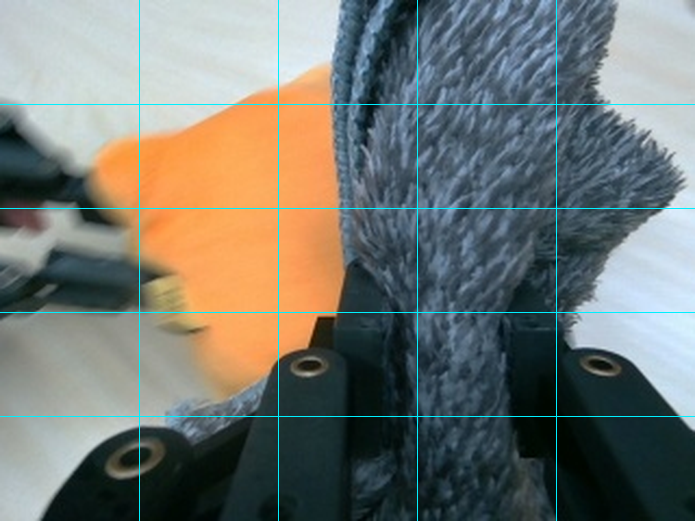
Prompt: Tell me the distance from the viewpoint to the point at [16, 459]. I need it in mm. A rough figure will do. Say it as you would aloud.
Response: Two hundred twenty-four millimetres

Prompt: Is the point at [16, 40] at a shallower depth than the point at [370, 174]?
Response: No

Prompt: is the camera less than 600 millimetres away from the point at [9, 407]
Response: Yes

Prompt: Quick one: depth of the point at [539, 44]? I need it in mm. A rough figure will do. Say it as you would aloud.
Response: Seventy-eight millimetres

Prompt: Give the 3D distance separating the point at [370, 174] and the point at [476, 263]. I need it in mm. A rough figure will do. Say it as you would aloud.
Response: Twenty-six millimetres

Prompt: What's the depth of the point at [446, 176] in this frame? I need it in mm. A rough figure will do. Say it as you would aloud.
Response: Eighty millimetres

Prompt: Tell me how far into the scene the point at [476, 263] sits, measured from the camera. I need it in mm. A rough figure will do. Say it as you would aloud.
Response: Seventy-eight millimetres

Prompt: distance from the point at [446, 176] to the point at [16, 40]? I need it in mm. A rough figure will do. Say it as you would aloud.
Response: Four hundred twenty millimetres

